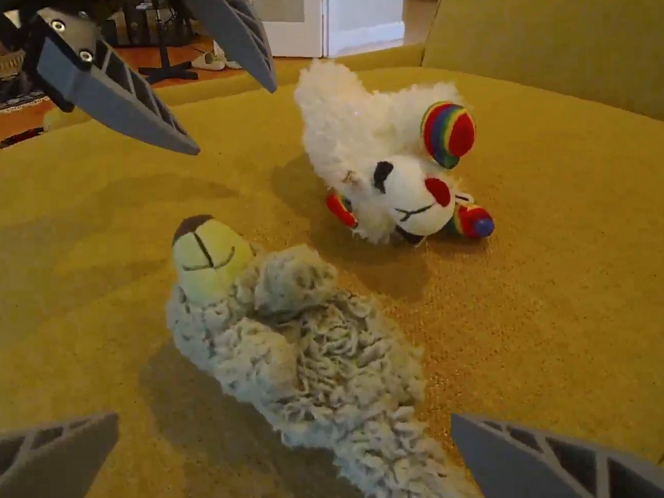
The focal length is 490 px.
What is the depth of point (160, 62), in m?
3.353
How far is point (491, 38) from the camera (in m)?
0.670
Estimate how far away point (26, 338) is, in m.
0.236
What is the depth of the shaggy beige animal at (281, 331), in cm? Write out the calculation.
Real size ≈ 13.4 cm
Endpoints: (174, 240), (475, 496)
Apparent size = √((475 − 174)² + (496 − 240)²) = 395 px
Depth = focal length × real size / apparent size = 490 × 13.4 / 395 = 16.6 cm
